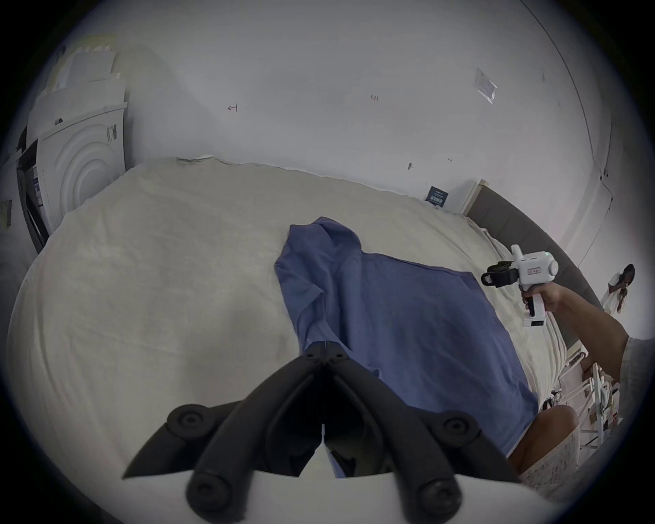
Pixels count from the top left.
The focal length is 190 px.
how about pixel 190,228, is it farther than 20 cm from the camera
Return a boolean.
True
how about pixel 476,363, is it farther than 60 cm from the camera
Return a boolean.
False
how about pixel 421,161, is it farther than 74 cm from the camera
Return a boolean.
True
